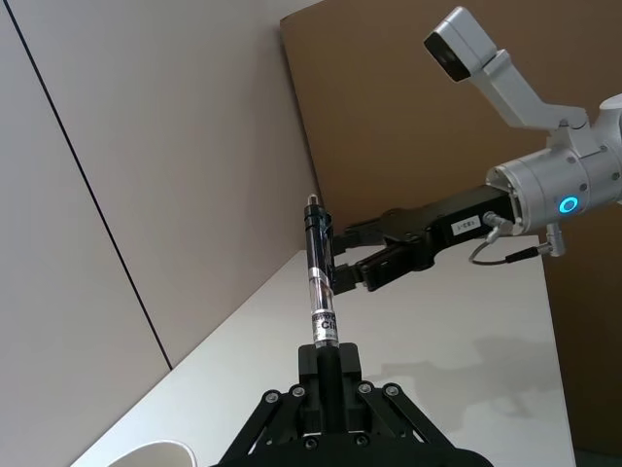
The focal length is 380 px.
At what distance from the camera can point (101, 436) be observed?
1.567ft

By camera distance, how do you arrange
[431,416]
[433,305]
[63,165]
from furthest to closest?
[433,305], [63,165], [431,416]

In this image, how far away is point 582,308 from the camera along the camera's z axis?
771 millimetres

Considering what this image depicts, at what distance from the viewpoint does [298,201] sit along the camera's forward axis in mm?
921

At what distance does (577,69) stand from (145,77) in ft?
2.269

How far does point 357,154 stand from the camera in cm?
87.5

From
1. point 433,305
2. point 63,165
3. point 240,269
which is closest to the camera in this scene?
point 63,165

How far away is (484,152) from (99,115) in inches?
26.12

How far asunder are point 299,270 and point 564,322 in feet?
1.866

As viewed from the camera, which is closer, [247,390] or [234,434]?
[234,434]

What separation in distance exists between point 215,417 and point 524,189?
1.355 ft

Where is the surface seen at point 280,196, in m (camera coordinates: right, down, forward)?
(-0.072, -0.071, 0.856)

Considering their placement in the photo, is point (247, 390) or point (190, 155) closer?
point (247, 390)

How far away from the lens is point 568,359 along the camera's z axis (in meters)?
0.826

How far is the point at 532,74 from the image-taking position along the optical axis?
660 millimetres

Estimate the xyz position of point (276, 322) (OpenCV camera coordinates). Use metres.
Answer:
(-0.060, 0.157, 0.639)

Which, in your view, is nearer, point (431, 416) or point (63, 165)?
point (431, 416)

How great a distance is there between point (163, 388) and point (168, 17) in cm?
56.4

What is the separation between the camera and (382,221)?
34.2cm

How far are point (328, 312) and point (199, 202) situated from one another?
0.522 metres

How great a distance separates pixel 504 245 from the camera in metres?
0.719

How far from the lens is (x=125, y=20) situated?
1.767ft

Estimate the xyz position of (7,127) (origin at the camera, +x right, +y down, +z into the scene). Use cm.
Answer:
(-33.4, -10.9, 41.5)
